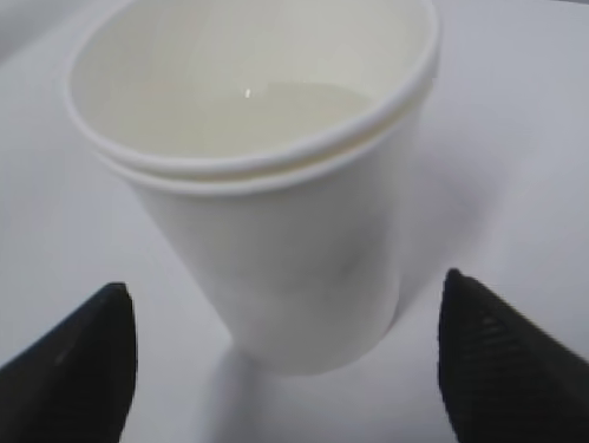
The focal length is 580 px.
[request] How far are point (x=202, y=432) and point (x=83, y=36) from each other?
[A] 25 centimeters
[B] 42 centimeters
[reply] A
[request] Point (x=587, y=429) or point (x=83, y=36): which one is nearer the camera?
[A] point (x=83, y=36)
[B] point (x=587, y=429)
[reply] B
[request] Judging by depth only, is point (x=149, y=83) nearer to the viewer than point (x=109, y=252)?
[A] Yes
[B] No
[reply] A
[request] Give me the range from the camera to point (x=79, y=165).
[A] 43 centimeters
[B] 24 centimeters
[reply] B
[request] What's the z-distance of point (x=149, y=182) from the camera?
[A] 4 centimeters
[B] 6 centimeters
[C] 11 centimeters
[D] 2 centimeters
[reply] C
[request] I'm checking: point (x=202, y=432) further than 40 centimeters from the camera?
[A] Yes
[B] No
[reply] B
